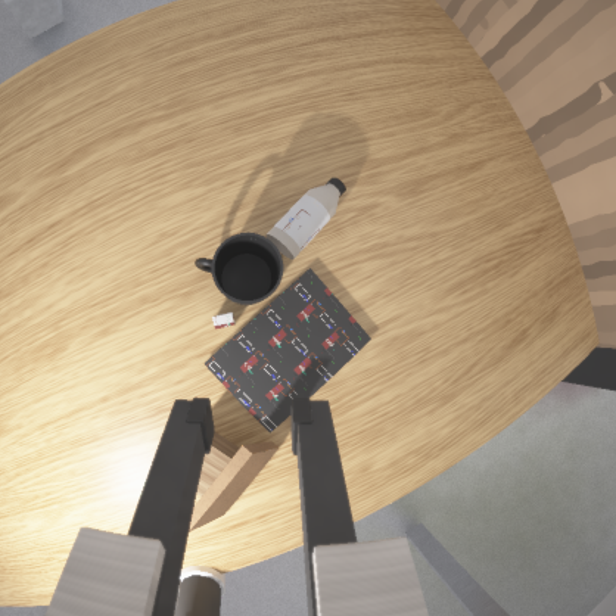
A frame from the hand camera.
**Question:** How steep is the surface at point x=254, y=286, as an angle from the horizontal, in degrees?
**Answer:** 0

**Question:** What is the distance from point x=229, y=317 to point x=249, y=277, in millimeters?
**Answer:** 83

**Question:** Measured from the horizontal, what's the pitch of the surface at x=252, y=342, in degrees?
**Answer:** 0

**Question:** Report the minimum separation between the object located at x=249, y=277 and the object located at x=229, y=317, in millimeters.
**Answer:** 14

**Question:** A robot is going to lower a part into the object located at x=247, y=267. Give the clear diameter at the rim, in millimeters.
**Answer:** 79

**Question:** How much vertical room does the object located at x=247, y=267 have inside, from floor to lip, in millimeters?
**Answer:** 111

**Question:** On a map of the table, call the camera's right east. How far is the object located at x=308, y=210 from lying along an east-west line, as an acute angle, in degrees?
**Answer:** 49

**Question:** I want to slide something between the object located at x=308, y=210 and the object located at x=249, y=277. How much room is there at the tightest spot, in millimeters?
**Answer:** 22

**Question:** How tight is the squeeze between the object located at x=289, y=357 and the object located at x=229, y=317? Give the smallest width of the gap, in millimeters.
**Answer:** 11

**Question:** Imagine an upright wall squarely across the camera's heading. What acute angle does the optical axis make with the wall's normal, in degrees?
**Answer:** 79

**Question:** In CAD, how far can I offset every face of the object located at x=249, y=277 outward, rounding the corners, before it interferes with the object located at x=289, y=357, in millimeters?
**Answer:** 11

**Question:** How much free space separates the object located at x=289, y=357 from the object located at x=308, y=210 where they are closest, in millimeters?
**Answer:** 27

